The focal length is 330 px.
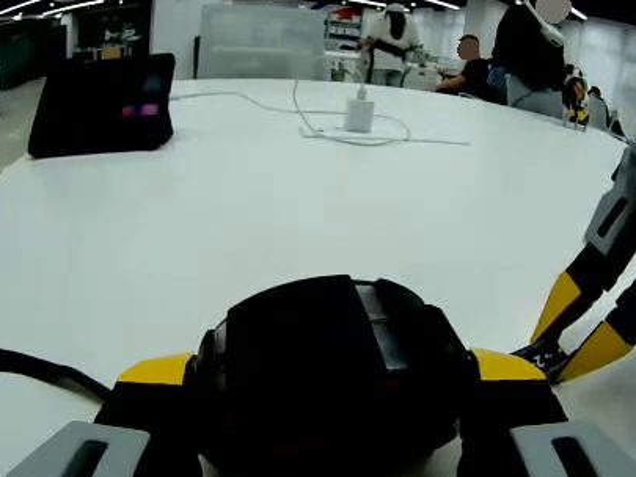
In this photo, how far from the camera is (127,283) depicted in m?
0.198

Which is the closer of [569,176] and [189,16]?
[569,176]

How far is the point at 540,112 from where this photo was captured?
1.196 m

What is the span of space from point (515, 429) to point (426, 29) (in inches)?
257.72

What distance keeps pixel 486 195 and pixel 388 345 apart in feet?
1.156

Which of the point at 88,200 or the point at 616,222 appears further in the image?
the point at 88,200

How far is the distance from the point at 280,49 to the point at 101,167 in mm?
929

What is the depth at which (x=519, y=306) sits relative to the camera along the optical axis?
20.7 centimetres

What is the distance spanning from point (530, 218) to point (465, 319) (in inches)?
7.97

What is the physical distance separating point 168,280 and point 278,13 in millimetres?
1148

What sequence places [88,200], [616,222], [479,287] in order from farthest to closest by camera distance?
[88,200], [479,287], [616,222]

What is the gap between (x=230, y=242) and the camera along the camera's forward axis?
0.822ft

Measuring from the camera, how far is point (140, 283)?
0.199 metres

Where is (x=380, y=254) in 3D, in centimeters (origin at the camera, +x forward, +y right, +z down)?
(25.4, 4.8, 1.3)

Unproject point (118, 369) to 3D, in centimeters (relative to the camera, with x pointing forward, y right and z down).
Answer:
(14.3, -10.5, 7.1)

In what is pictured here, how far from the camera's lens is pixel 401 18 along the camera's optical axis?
2309 mm

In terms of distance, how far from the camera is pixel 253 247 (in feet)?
0.817

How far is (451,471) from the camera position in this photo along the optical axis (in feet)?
0.382

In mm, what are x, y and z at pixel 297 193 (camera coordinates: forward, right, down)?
(327, -20, -44)

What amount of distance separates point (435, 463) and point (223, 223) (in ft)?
0.757

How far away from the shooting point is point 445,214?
1.038 ft

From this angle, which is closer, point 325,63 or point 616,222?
point 616,222

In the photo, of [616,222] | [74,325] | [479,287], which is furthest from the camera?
[479,287]
